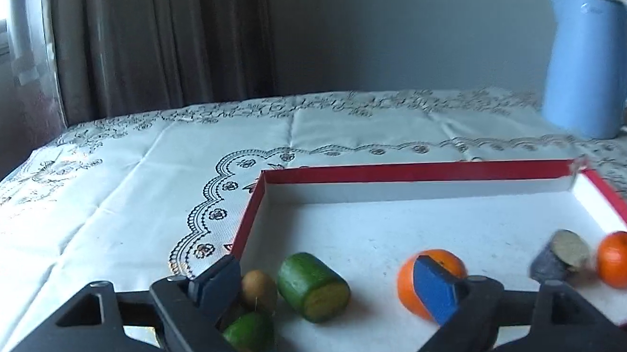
(1) If the image is turned a quarter turn counterclockwise, does the green fruit chunk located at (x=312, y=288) end up higher or lower than the light blue kettle?
(A) higher (B) lower
Solution: B
(2) If you listed the objects in the order a Hebrew reader scans a line, which comes first, the light blue kettle or the green fruit chunk?
(A) the green fruit chunk (B) the light blue kettle
Solution: B
(3) Suppose the green fruit chunk and the light blue kettle traded spots. Would the green fruit chunk then be farther from the camera than the light blue kettle?
(A) yes (B) no
Solution: A
(4) To touch the light blue kettle, would the camera have to travel farther than the green fruit chunk is from it?
(A) yes (B) no
Solution: A
(5) When a scanner sweeps this picture from top to bottom, does it reach the green fruit chunk earlier than the light blue kettle?
(A) no (B) yes
Solution: A
